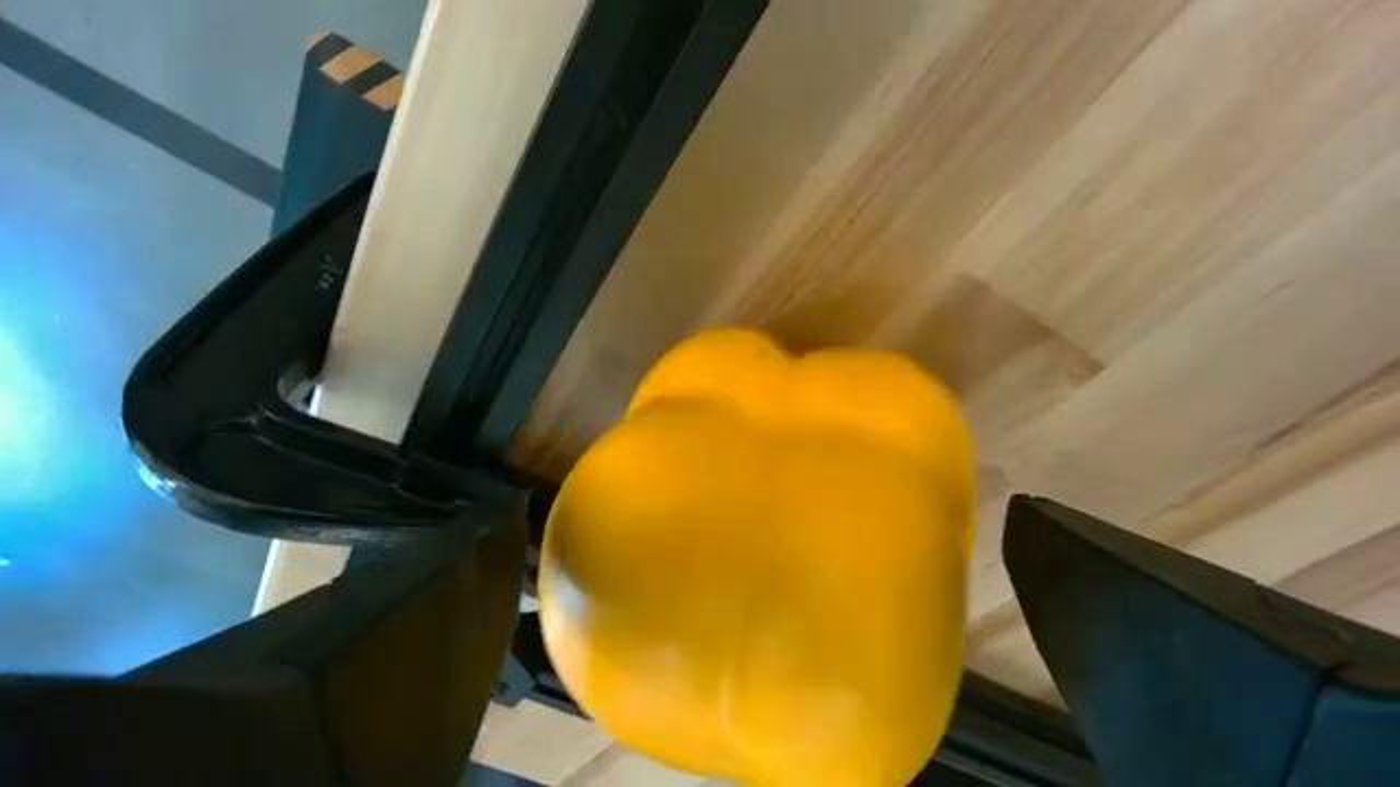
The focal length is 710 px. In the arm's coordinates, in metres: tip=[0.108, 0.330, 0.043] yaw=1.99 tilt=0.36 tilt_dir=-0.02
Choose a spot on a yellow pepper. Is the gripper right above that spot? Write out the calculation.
Yellow pepper: pixel (755, 558)
Going straight down, the gripper lands at: (771, 523)
Gap right in the picture: about -0.001 m
Gap up in the picture: about 0.006 m, after correcting for the viewing angle (in raw pixels, the point is below the landing spot)
Picture right, in the arm's axes = (cos(yaw), sin(yaw)) = (cos(1.99), sin(1.99)) = (-0.407, 0.913)
Picture up, in the arm's axes = (-sin(yaw), cos(yaw)) = (-0.913, -0.407)
Move = gap right * picture right + gap up * picture up = -0.001 * (-0.407, 0.913) + 0.006 * (-0.913, -0.407) = (-0.005, -0.003) m
New position = tip + move = (0.108, 0.330) + (-0.005, -0.003) = (0.103, 0.327) m
Distance to move = sqrt((-0.005)^2 + (-0.003)^2) = 0.006 m
Lined up (within 0.02 m)? 0.006 < 0.02, so yes
